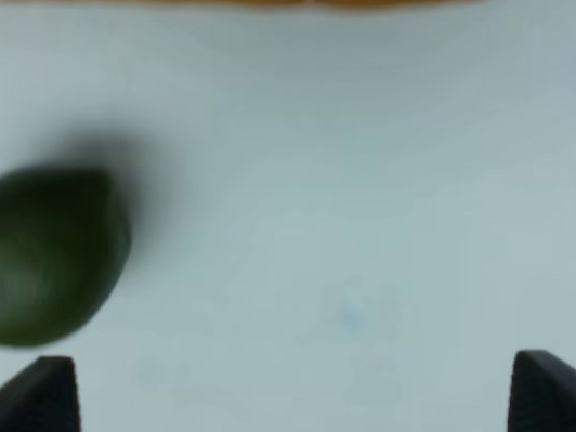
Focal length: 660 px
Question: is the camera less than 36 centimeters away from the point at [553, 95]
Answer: yes

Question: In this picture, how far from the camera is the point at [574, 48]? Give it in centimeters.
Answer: roughly 23.5 centimeters

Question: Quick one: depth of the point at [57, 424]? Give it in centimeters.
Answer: roughly 10.8 centimeters

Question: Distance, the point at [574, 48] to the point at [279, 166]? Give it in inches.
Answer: roughly 4.4 inches

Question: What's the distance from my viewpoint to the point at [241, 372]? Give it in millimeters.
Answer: roughly 281 millimeters

